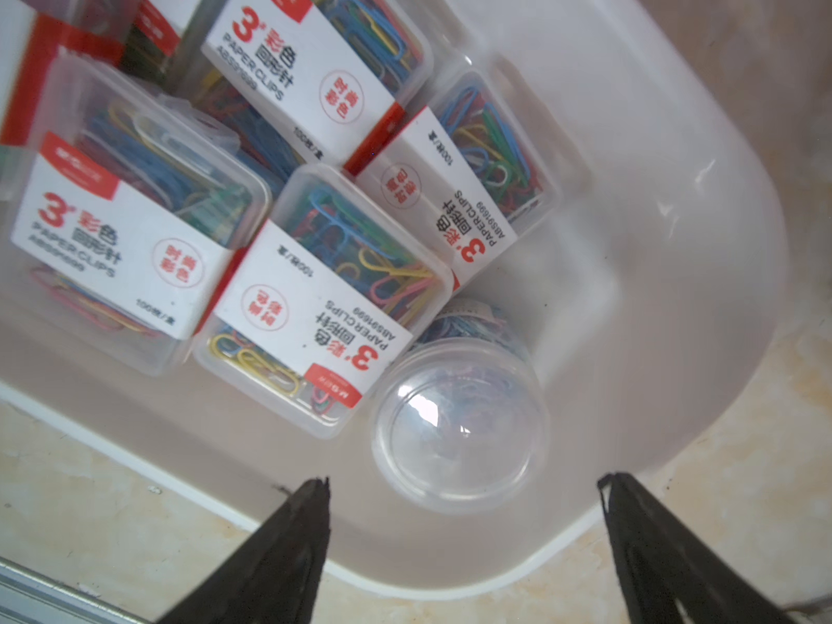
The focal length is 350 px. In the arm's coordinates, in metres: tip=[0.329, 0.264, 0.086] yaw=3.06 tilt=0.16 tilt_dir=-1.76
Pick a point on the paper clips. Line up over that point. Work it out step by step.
Paper clips: pixel (140, 217)
Where the gripper would land: (466, 441)
Gap right in the picture ≈ -0.088 m
Gap up in the picture ≈ 0.069 m
Picture right, in the arm's axes = (cos(yaw), sin(yaw)) = (cos(3.06), sin(3.06)) = (-0.997, 0.082)
Picture up, in the arm's axes = (-sin(yaw), cos(yaw)) = (-0.082, -0.997)
Move = gap right * picture right + gap up * picture up = -0.088 * (-0.997, 0.082) + 0.069 * (-0.082, -0.997) = (0.082, -0.076) m
Target = tip + move = (0.329, 0.264) + (0.082, -0.076) = (0.411, 0.188) m
Distance to move = sqrt(0.082^2 + (-0.076)^2) = 0.112 m
Lined up before the move (within 0.02 m)? 0.112 >= 0.02, so no
